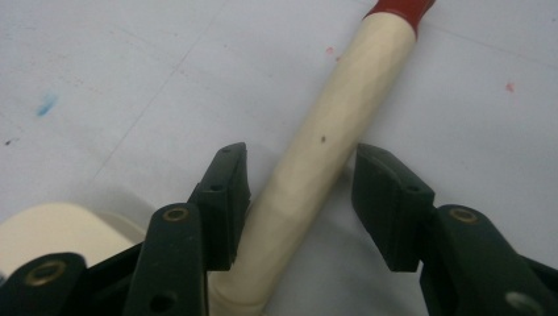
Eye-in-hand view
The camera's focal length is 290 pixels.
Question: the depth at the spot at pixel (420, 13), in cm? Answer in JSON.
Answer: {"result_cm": 11.7}

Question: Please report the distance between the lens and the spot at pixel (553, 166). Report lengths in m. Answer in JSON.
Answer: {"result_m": 0.107}

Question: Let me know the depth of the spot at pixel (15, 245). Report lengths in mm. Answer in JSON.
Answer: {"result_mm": 94}

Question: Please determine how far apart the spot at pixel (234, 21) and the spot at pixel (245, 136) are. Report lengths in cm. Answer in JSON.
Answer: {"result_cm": 6.3}

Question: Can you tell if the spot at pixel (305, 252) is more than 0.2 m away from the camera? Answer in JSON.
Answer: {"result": false}

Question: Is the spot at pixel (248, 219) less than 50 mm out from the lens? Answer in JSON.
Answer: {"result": false}

